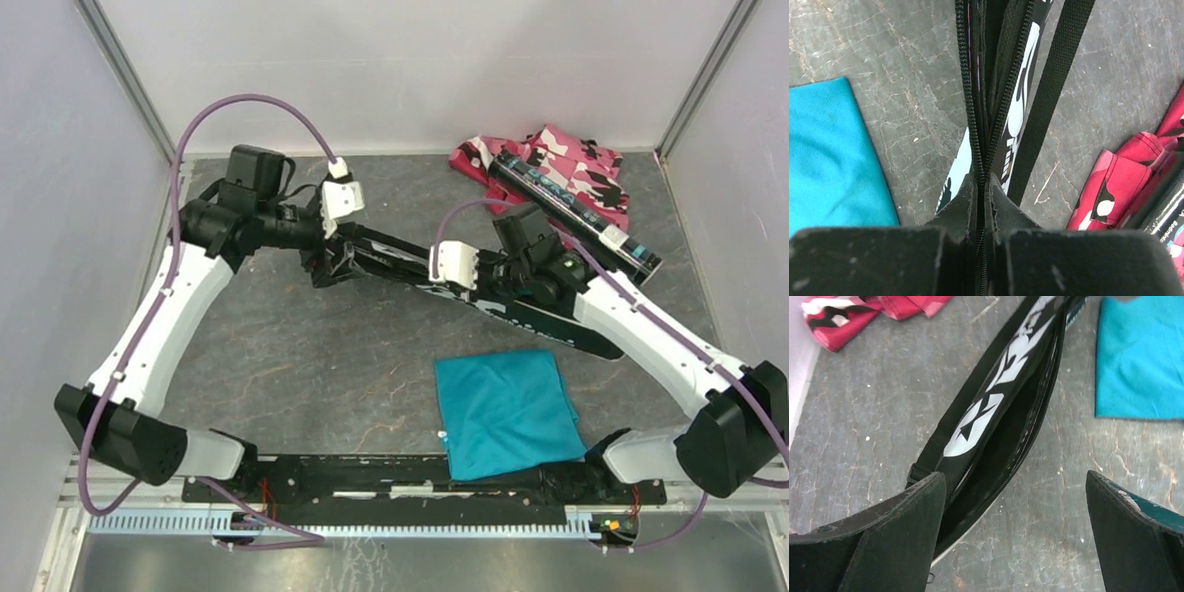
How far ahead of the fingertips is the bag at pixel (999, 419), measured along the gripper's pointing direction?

3.8 in

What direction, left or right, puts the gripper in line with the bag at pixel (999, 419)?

left

